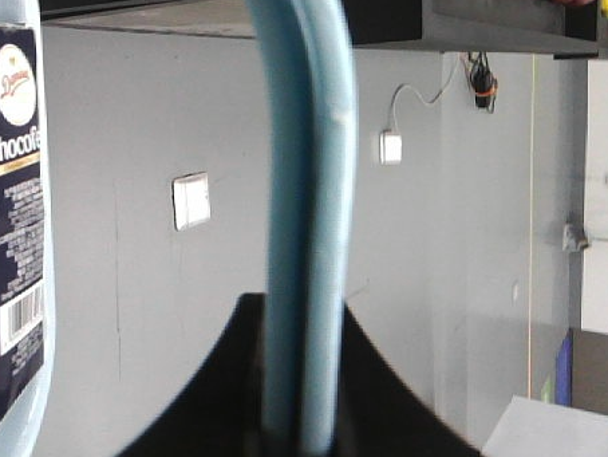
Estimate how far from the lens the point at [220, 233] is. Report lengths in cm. 155.2
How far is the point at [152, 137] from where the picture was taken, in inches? 52.2
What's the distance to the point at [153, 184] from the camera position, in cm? 134.6
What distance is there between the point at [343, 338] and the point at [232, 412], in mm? 23
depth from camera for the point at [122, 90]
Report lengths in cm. 124.3
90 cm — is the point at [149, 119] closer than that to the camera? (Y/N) N
